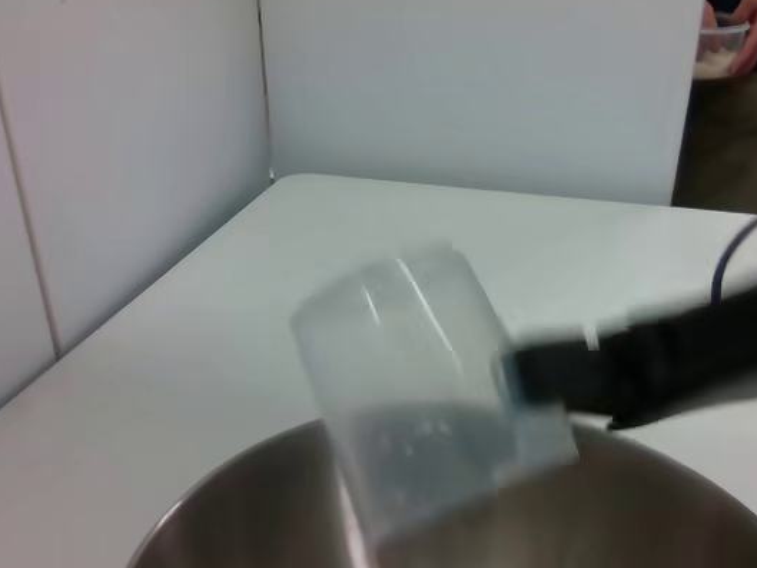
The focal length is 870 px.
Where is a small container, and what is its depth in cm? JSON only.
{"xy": [721, 42], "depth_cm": 95.1}
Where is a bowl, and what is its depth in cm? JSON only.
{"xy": [616, 560], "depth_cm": 33.6}
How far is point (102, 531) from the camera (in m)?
0.429
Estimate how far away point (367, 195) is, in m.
0.800
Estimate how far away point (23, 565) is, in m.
0.411
